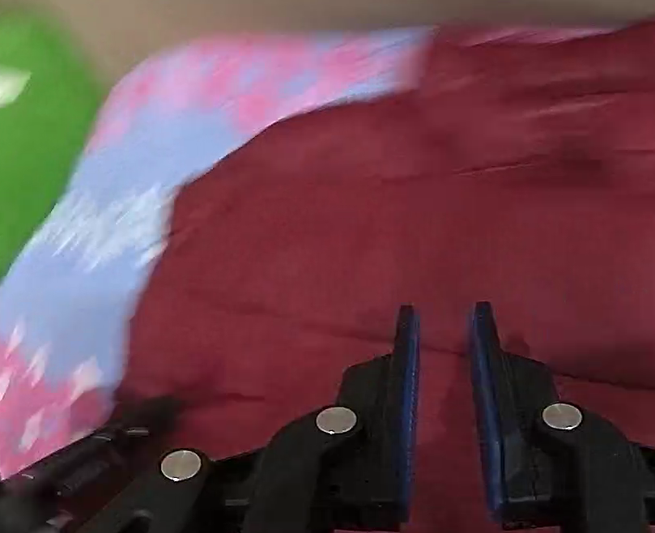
**Is pixel (102, 386) in excess of 24 cm from the lens? Answer yes or no.**
yes

**hey which is further back, pixel (299, 41) or pixel (493, 267)
Tell me briefly.**
That's pixel (299, 41).

**From the camera, how far is pixel (274, 32)? Tell me briefly.**
About 35.1 cm.

**Which is at a greater distance from the camera, pixel (79, 338) or pixel (193, 222)? Tell me briefly.**
It would be pixel (79, 338).

**please estimate depth for pixel (127, 386)
Tell me briefly.**
I'd estimate 30.9 cm.

